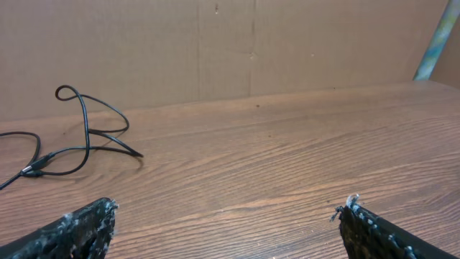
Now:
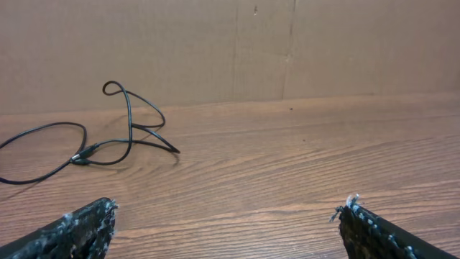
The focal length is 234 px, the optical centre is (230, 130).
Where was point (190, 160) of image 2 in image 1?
[154, 163]
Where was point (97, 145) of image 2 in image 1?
[52, 155]
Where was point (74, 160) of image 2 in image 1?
[25, 172]
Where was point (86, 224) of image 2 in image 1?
on the gripper
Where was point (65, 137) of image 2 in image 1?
[16, 148]
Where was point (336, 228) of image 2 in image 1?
[300, 220]
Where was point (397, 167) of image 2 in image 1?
[355, 157]
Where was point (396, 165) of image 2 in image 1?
[355, 154]
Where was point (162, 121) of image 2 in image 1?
[126, 125]
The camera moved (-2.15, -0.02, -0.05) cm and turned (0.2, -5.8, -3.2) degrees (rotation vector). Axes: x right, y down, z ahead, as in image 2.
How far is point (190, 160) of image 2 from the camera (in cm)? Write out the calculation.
Same point in image 1: (154, 163)
Lens distortion: small
With the camera's turn undone = (154, 163) rotated by (-0.2, 5.8, 3.2) degrees = (178, 159)
Parallax in x = 178 − 190 = -12 px
Pixels from centre = 178 − 230 = -52 px
Depth = (focal length × move right − pixels from centre × move ahead) / parallax = (234 × (-2.15) − (-52) × (-0.05)) / (-12) = (-503.1 − 2.6) / (-12) = -505.7 / (-12) = 42.1 cm
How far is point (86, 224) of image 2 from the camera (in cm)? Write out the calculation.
Same point in image 1: it moves with the camera, so can't triangulate
Depth ≈ 7.7 cm
